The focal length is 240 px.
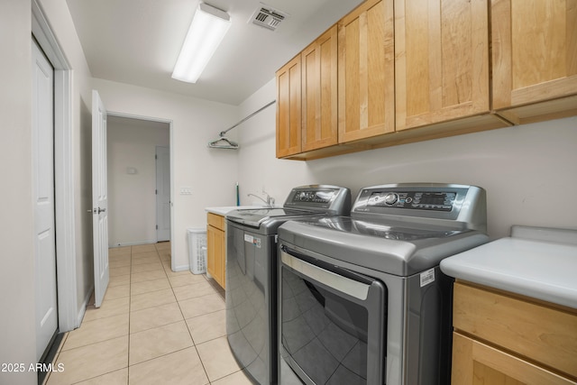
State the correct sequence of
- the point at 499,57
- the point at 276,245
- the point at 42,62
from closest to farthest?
the point at 499,57 → the point at 276,245 → the point at 42,62

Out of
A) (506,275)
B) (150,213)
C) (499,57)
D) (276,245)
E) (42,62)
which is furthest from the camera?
(150,213)

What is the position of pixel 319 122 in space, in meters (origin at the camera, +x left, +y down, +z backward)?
(-0.22, -0.49, -1.67)

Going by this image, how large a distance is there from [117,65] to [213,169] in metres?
1.66

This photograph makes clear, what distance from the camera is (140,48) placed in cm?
231

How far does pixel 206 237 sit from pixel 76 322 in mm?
1436

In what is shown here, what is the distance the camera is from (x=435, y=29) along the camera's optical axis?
103 cm

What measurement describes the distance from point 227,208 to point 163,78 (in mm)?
1822

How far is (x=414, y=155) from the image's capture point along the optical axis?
145 centimetres

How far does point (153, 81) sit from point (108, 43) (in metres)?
0.77

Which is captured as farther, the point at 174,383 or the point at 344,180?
the point at 344,180

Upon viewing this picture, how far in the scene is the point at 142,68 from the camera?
8.83 ft

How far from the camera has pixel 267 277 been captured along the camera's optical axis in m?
1.27

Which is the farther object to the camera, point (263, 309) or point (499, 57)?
point (263, 309)

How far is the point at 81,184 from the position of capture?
2250mm

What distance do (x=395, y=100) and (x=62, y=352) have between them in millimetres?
2664

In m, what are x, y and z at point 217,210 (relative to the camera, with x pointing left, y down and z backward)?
(0.75, 0.19, -2.51)

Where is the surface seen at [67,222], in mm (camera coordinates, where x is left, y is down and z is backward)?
(1747, 235, -1871)

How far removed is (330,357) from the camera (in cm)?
93

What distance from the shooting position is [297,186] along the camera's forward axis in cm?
249

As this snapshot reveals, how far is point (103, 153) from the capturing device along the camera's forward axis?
8.63 ft

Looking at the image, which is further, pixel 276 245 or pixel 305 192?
pixel 305 192

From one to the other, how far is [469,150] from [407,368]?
41.9 inches
